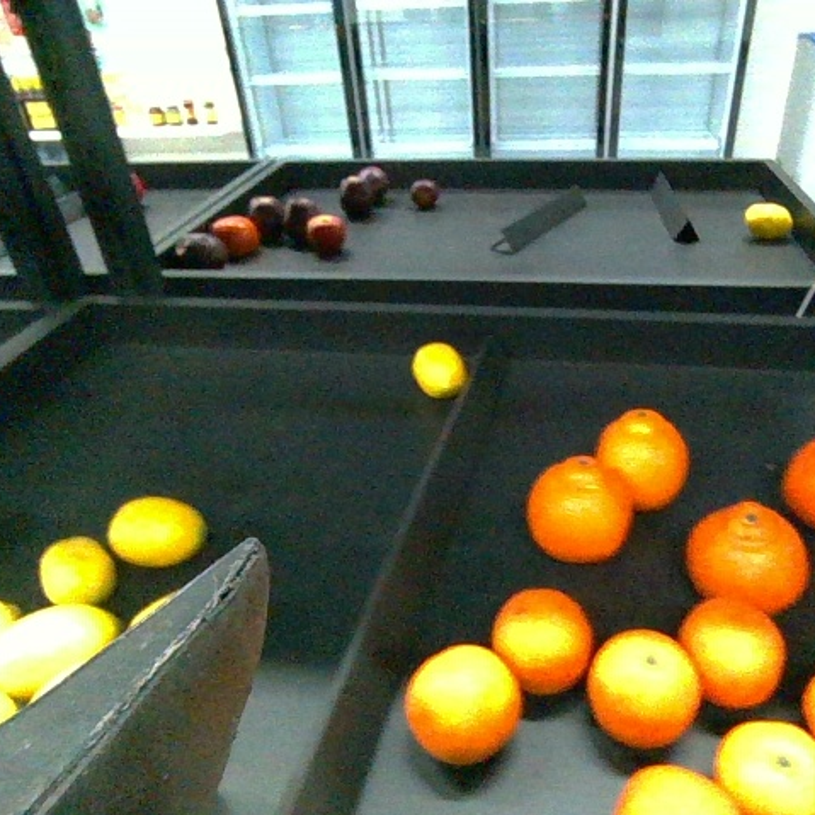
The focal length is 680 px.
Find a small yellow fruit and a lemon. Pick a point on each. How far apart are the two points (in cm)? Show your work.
Small yellow fruit: pixel (439, 370), depth ~ 87.2 cm
Lemon: pixel (155, 531), depth ~ 62.6 cm
Difference across the image ~ 29.7 cm
Depth difference = 87.2 - 62.6 = 24.6 cm
Distance = sqrt(difference across the image**2 + depth difference**2) = sqrt(29.7**2 + 24.6**2) = 38.6 cm
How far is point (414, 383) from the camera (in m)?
0.92
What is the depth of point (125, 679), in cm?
7.0
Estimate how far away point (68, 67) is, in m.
0.89
